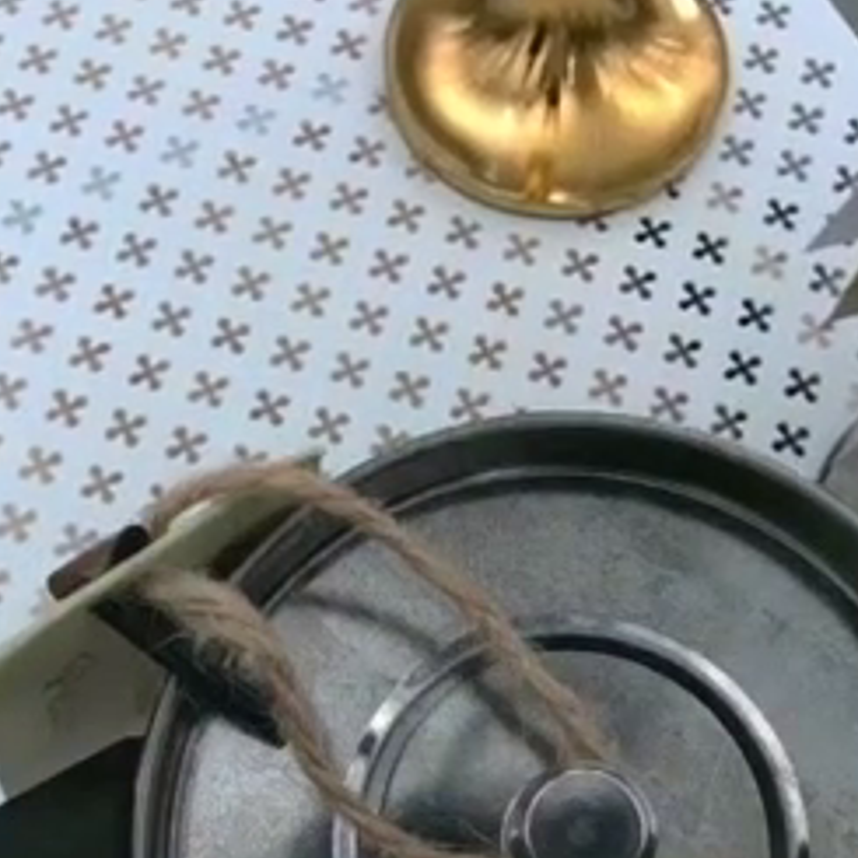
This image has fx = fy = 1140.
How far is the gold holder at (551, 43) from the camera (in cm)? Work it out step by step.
Actual size ≈ 6.3 cm
Opposite edges: (390, 84), (726, 84)
Apparent size = 726 - 390 = 336 px
Depth = focal length × actual size / apparent size = 1140 × 6.3 / 336 = 21.4 cm
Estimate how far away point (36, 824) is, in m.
0.083
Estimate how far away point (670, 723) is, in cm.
9.7
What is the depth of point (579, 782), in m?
0.091
